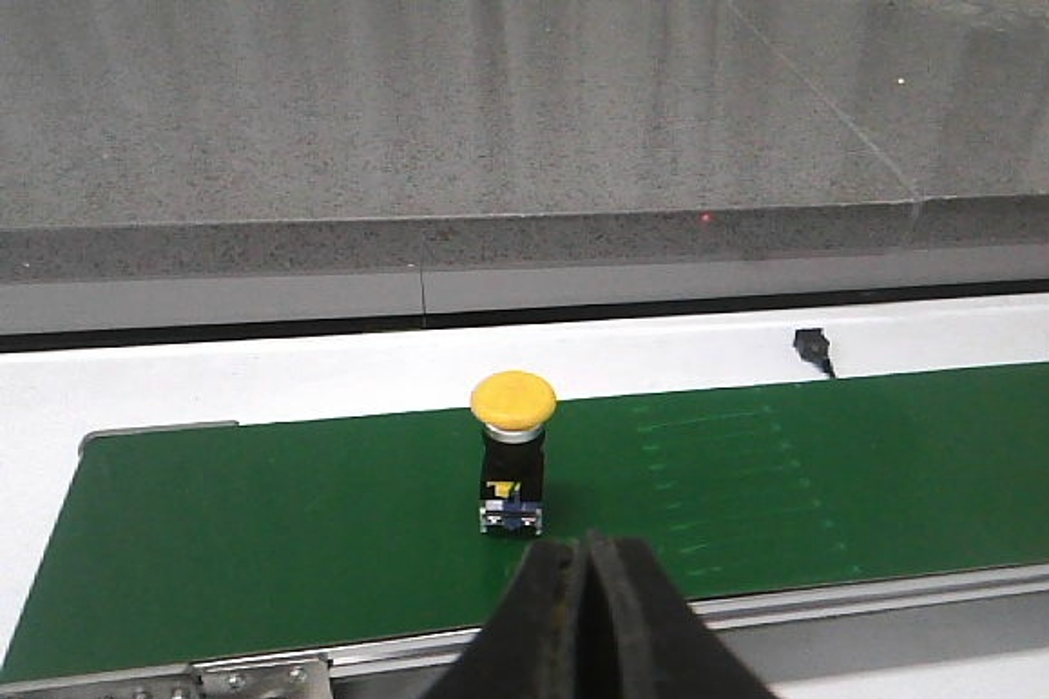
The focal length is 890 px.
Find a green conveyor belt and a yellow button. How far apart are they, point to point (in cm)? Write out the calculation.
Green conveyor belt: at (287, 535), depth: about 42.1 cm
Yellow button: at (513, 399), depth: about 39.2 cm
Gap across the image: about 12.6 cm
Depth gap = 42.1 - 39.2 = 2.9 cm
Distance = sqrt(gap across the image^2 + depth gap^2) = sqrt(12.6^2 + 2.9^2) = 12.9 cm
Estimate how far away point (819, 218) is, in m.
0.668
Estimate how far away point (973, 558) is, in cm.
42.2
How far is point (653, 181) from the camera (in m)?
0.676
